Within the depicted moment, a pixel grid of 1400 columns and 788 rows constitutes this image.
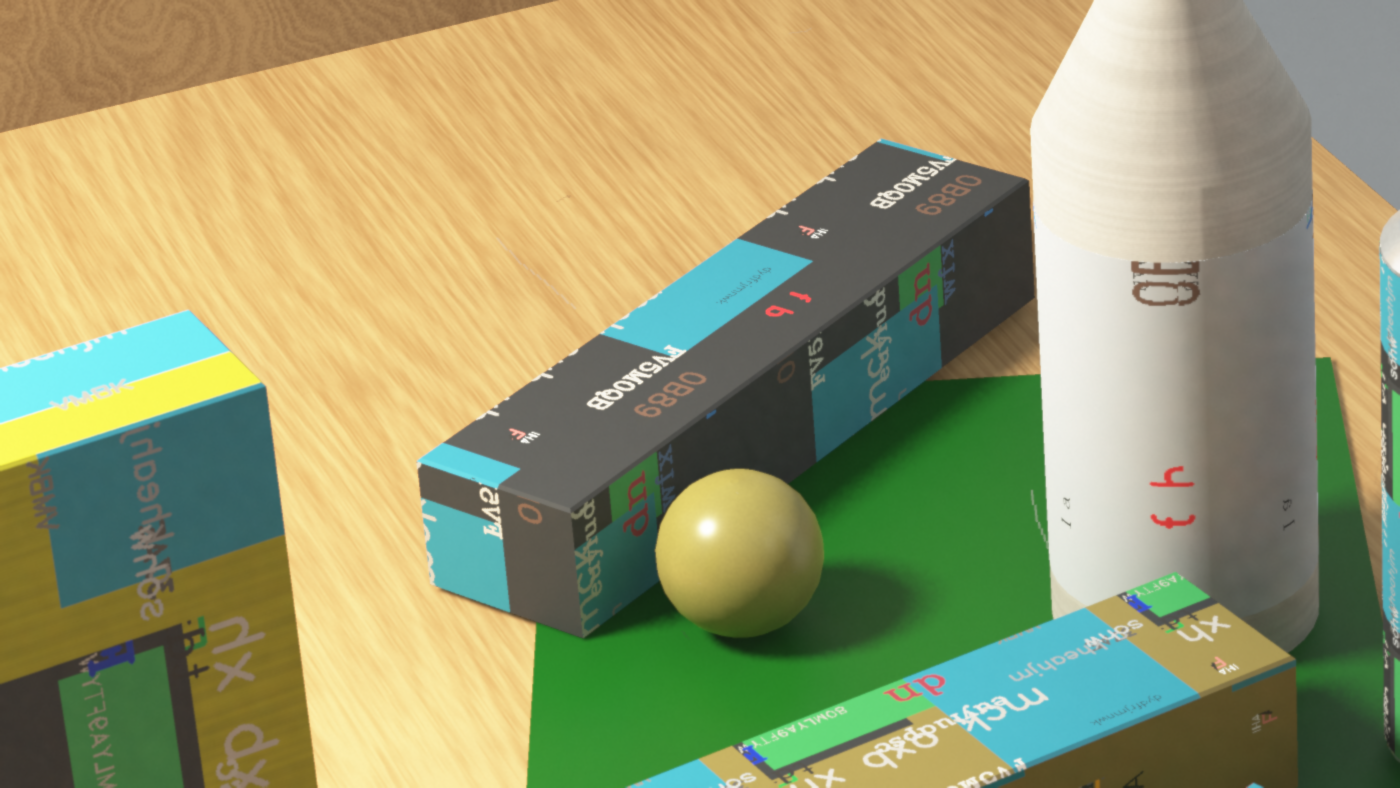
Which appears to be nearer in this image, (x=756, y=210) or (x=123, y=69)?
(x=756, y=210)

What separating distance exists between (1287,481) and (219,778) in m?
0.277

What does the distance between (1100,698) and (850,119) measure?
36.4 cm

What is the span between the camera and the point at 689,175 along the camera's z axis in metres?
1.482

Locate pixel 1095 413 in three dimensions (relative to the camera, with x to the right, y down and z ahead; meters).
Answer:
(0.090, 0.004, 1.215)

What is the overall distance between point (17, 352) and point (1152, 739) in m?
0.387

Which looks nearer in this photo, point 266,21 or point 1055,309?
point 1055,309

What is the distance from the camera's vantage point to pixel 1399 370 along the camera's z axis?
3.765 feet

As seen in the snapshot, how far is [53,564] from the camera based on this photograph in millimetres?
1046

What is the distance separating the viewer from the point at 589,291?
1.428 m

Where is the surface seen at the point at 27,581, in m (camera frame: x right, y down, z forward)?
(-0.131, 0.037, 1.045)

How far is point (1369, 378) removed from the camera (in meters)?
1.359

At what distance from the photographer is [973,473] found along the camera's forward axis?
1330 millimetres

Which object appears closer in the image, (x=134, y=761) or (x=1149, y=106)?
(x=134, y=761)

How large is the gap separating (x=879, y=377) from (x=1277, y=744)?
0.199 meters

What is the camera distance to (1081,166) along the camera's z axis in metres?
1.186

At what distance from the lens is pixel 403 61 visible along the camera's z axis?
155.7cm

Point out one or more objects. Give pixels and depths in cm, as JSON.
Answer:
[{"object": "box", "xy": [725, 380], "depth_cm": 130.5}]
